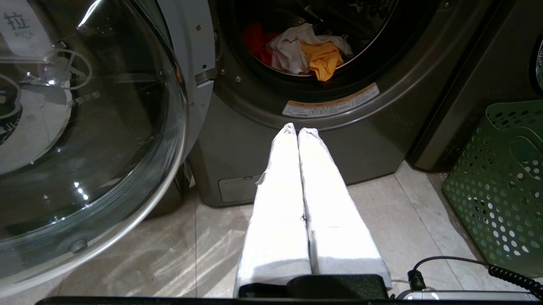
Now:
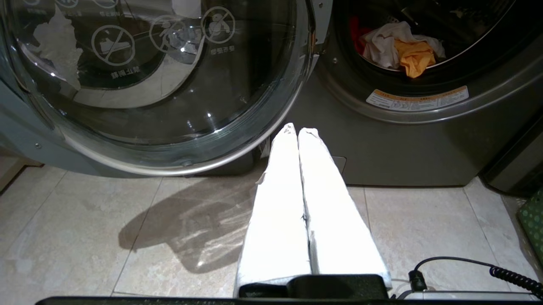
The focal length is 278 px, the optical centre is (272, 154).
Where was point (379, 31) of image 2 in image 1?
[283, 36]
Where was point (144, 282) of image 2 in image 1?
out of view
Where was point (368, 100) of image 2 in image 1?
[284, 112]
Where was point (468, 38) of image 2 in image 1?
[368, 33]
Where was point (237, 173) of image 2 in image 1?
[165, 212]
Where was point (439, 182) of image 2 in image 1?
[371, 174]
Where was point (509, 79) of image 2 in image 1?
[411, 70]
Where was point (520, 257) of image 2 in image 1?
[451, 230]
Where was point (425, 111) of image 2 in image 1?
[343, 112]
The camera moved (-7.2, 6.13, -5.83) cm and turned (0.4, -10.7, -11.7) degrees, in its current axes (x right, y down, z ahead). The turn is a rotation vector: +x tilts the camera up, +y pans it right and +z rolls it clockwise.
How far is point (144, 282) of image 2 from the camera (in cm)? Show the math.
In image 1: out of view, so can't triangulate
Depth by eye ≈ 69.5 cm
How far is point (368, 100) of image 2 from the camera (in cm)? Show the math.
In image 1: (284, 112)
Lens distortion: small
Without the rotation = (284, 112) rotated by (-0.4, 10.7, 11.7) degrees = (345, 122)
Disparity in x = 345 − 368 = -23 px
Pixels from centre = 345 − 272 = 73 px
Depth = (focal length × move right − pixels from centre × move ahead) / disparity = (278 × (-7.2) − 73 × (-5.83)) / (-23) = (-2001.6 − (-425.59)) / (-23) = -1576.01 / (-23) = 68.5 cm
